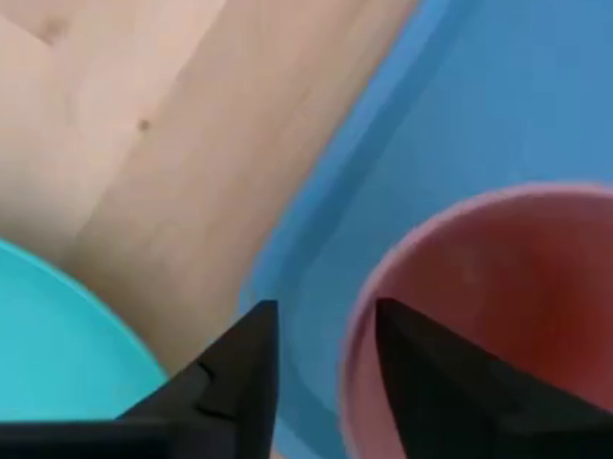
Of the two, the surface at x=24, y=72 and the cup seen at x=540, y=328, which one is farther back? surface at x=24, y=72
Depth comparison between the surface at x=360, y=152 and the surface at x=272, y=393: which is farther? surface at x=360, y=152
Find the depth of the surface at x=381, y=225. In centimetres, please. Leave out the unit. 19.1
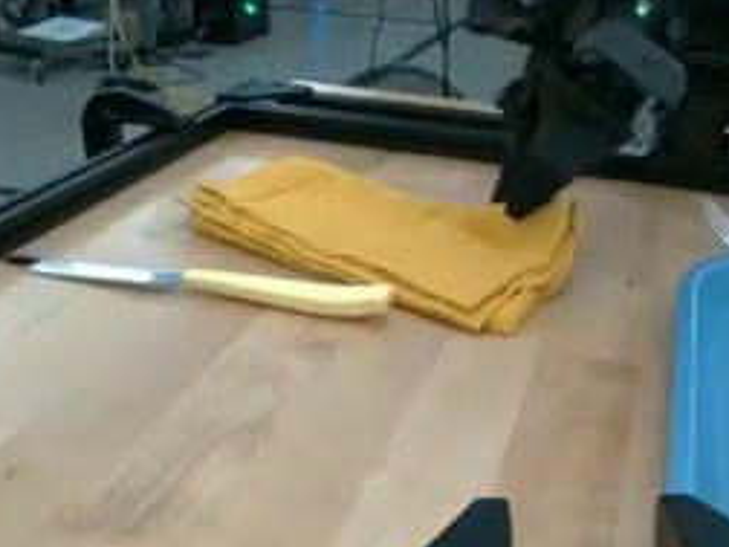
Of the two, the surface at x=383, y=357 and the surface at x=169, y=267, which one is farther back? surface at x=169, y=267
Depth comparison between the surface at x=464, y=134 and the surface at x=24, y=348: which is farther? surface at x=464, y=134
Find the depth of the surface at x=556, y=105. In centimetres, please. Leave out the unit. 49.1
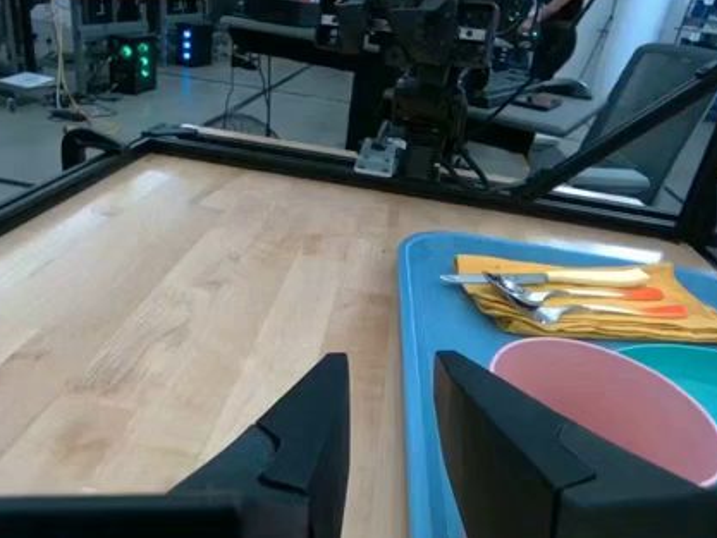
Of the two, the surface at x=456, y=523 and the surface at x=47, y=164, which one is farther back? surface at x=47, y=164
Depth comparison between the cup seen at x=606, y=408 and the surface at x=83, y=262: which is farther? surface at x=83, y=262
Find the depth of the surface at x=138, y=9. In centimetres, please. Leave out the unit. 433.3
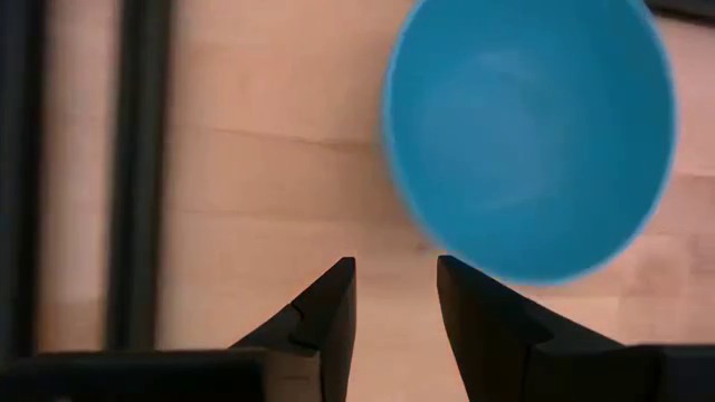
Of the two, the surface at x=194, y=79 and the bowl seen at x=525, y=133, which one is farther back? bowl seen at x=525, y=133
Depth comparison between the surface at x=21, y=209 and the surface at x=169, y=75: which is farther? surface at x=169, y=75
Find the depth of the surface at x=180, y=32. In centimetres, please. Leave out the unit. 18.7
